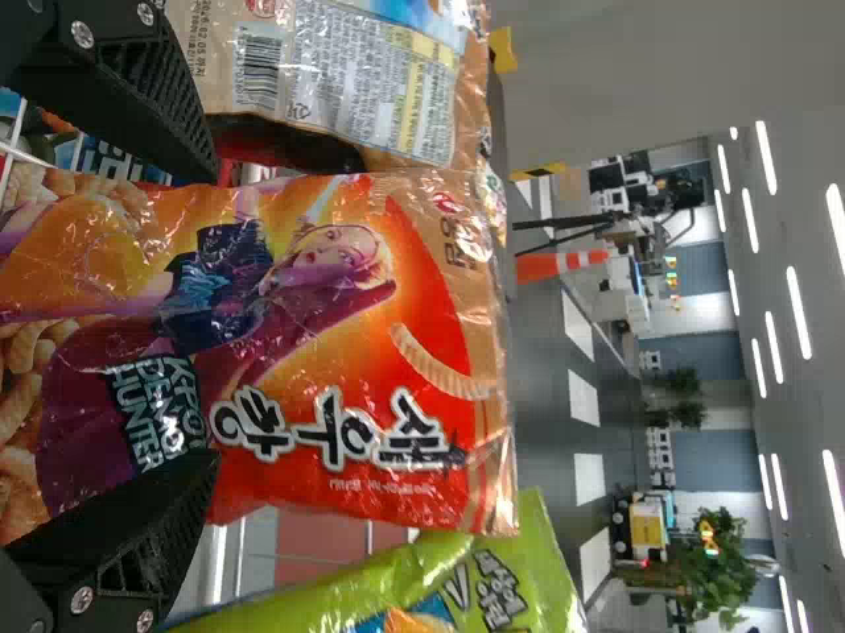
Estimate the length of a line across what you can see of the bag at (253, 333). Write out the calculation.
Real size ≈ 13.4 cm
Opposite edges: (251, 188), (257, 507)
Apparent size = sqrt((257 - 251)^2 + (507 - 188)^2) = 319 px
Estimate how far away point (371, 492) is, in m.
0.195
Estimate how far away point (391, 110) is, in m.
0.248
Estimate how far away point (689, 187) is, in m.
1.832
